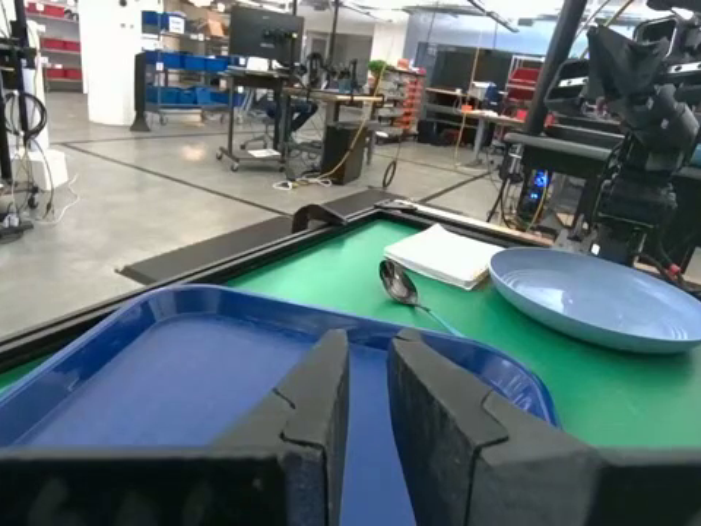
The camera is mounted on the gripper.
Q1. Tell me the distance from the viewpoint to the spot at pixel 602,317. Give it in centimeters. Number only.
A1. 54.9

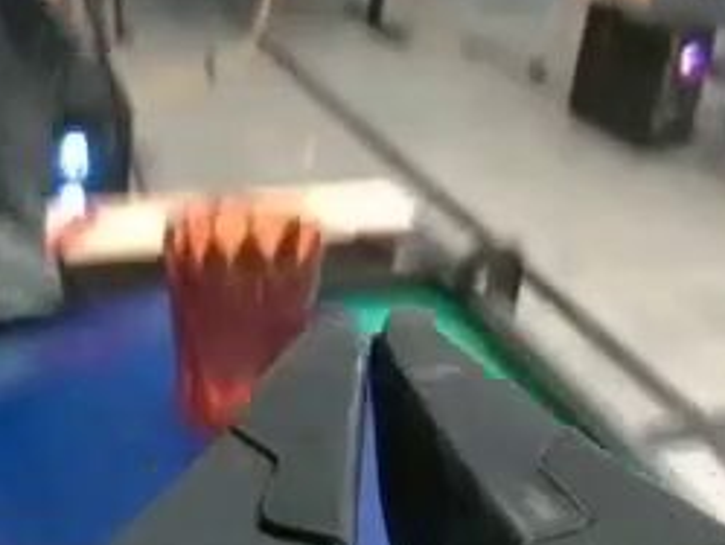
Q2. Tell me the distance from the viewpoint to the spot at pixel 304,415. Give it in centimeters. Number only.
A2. 7.9

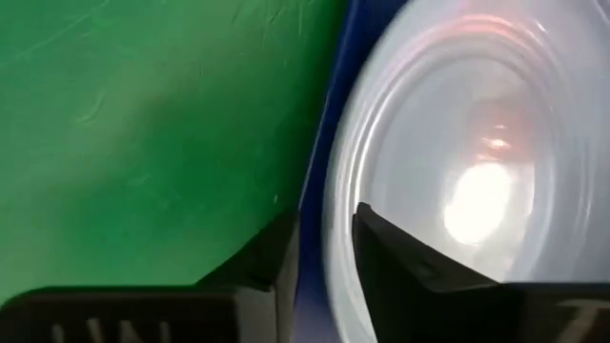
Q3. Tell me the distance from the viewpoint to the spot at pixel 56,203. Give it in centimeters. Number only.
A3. 10.8

